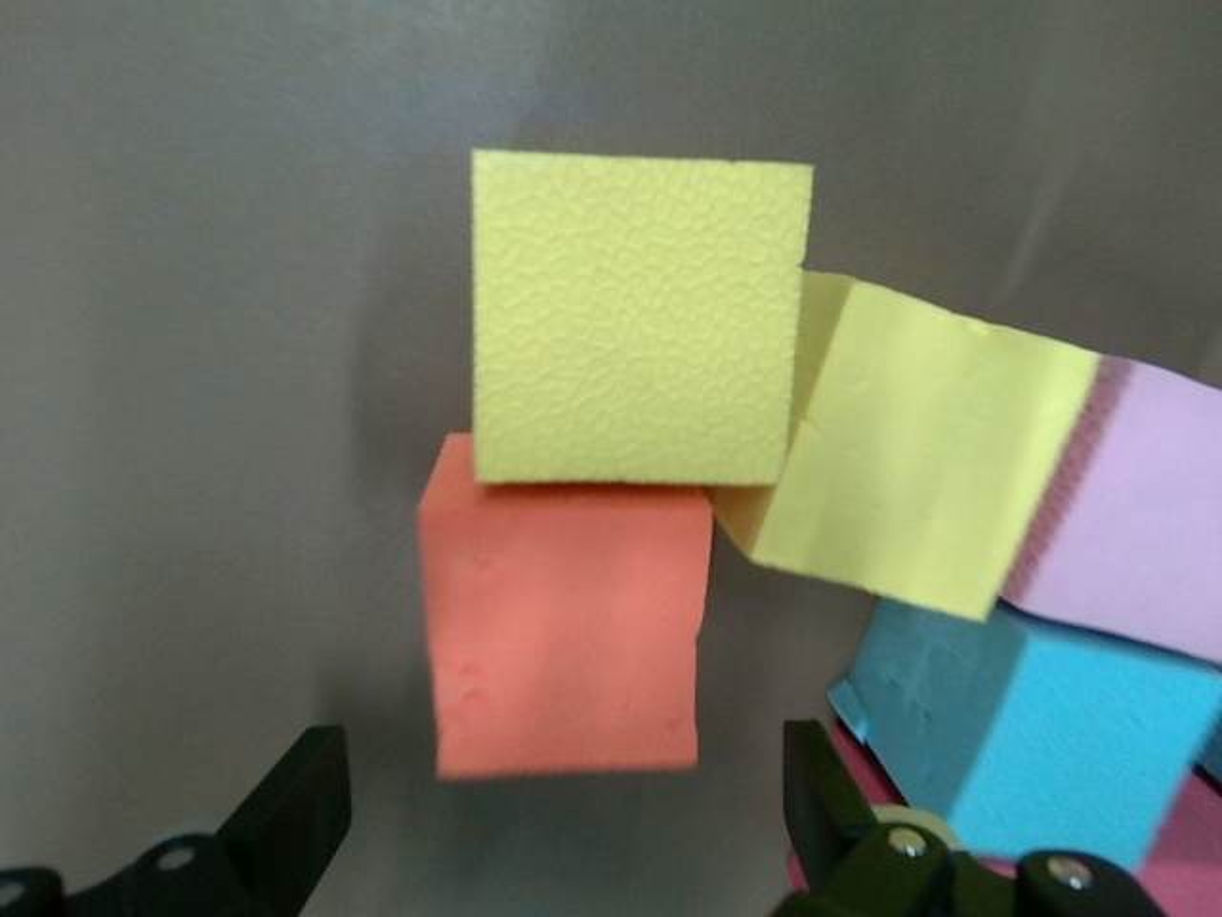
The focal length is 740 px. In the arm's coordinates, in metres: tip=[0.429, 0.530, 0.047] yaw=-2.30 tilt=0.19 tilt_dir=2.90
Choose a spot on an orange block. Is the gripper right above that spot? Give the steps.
Orange block: at (562, 587)
Spot straight below the gripper: (566, 730)
Offset right in the picture ≈ -0.001 m
Offset up in the picture ≈ 0.041 m
Picture right, in the arm's axes = (cos(yaw), sin(yaw)) = (cos(-2.30), sin(-2.30)) = (-0.666, -0.746)
Picture up, in the arm's axes = (-sin(yaw), cos(yaw)) = (0.746, -0.666)
Move = offset right · picture right + offset up · picture up = -0.001 · (-0.666, -0.746) + 0.041 · (0.746, -0.666) = (0.031, -0.027) m
New position = tip + move = (0.429, 0.530) + (0.031, -0.027) = (0.460, 0.503) m
Distance to move = √(0.031² + (-0.027)²) = 0.041 m
Lined up (within 0.02 m)? 0.041 ≥ 0.02, so no
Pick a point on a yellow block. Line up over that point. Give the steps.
Yellow block: at (638, 281)
Spot straight below the gripper: (566, 730)
Offset right in the picture ≈ 0.015 m
Offset up in the picture ≈ 0.098 m
Picture right, in the arm's axes = (cos(yaw), sin(yaw)) = (cos(-2.30), sin(-2.30)) = (-0.666, -0.746)
Picture up, in the arm's axes = (-sin(yaw), cos(yaw)) = (0.746, -0.666)
Move = offset right · picture right + offset up · picture up = 0.015 · (-0.666, -0.746) + 0.098 · (0.746, -0.666) = (0.063, -0.076) m
New position = tip + move = (0.429, 0.530) + (0.063, -0.076) = (0.492, 0.454) m
Distance to move = √(0.063² + (-0.076)²) = 0.099 m
Lined up to begin with (within 0.02 m)? 0.099 ≥ 0.02, so no
